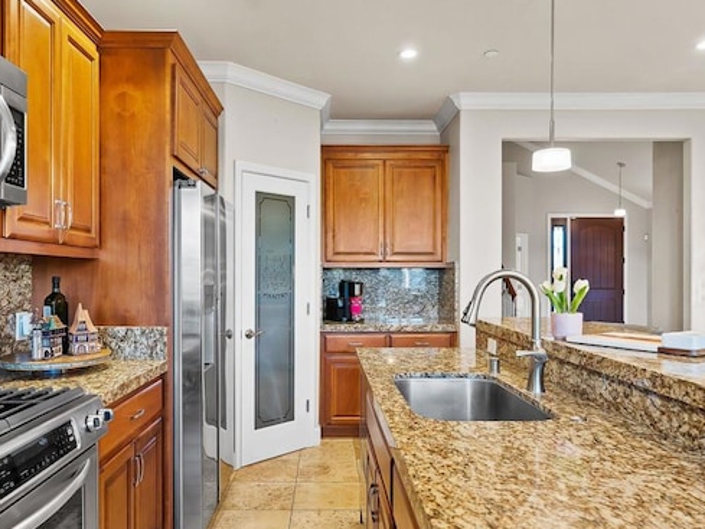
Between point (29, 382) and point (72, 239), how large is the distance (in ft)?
1.89

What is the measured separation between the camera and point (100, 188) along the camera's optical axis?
2313mm

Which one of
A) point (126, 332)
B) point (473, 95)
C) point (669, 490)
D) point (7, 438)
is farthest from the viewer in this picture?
point (473, 95)

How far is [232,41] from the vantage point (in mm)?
3103

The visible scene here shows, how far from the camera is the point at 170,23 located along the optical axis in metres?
2.89

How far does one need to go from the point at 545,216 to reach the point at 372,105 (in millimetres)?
4732

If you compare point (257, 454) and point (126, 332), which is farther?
point (257, 454)

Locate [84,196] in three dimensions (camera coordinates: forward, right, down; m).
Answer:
(2.14, -1.13, -0.29)

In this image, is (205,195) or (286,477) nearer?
(205,195)

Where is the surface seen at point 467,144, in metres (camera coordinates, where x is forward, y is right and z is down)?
(4.11, 0.89, -0.93)

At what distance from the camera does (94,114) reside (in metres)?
2.23

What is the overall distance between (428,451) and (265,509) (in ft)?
6.68

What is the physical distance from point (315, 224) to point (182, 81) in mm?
1647

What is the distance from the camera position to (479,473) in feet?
3.31

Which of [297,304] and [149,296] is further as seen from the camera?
[297,304]

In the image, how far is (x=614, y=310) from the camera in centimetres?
825

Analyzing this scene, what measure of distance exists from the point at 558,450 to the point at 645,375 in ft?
1.19

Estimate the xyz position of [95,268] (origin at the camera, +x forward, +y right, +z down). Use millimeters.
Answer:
(2317, -1177, 20)

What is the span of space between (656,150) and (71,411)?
499 cm

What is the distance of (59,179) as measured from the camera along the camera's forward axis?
6.39 ft

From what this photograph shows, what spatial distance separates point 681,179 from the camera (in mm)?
4380

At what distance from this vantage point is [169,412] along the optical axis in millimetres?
2300

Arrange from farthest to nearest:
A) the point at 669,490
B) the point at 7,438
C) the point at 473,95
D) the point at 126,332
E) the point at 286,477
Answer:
1. the point at 473,95
2. the point at 286,477
3. the point at 126,332
4. the point at 7,438
5. the point at 669,490
